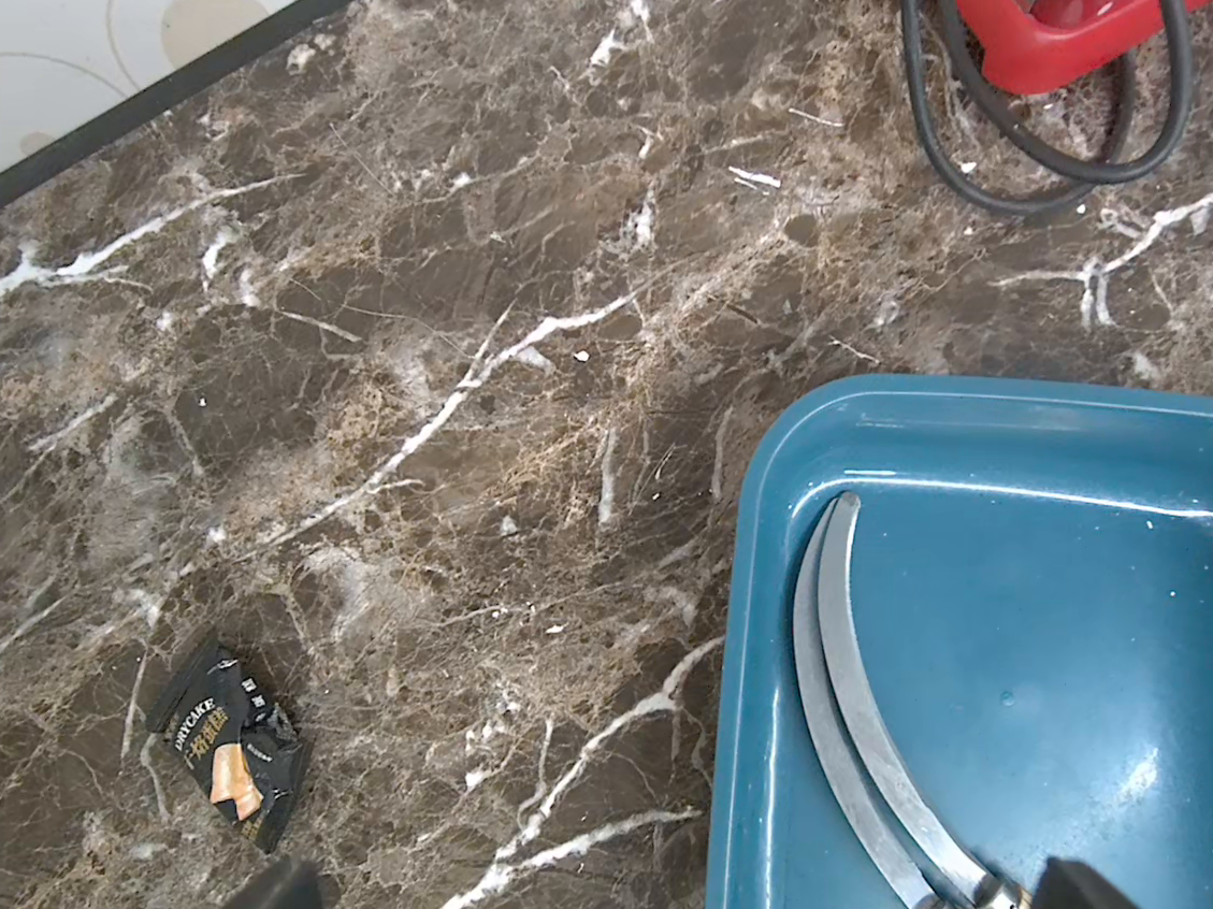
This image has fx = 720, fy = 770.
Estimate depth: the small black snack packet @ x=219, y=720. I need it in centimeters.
approximately 30.4 cm
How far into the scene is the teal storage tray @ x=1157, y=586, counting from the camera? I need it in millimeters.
approximately 316 mm
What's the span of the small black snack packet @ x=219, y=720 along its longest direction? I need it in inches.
approximately 3.1 in
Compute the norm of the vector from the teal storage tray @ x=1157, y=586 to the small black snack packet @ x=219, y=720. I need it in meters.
approximately 0.407 m
